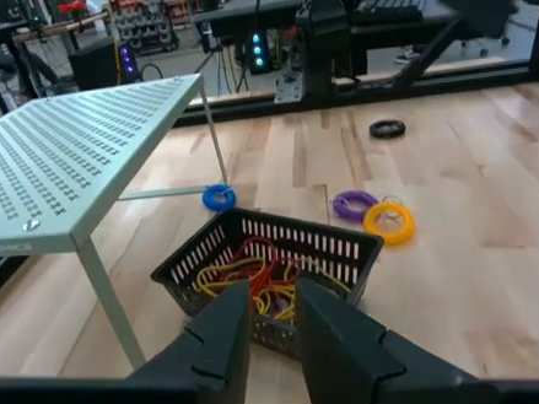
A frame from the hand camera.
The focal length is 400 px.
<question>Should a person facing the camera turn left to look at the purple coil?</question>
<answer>yes</answer>
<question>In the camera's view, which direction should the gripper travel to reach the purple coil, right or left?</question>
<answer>right</answer>
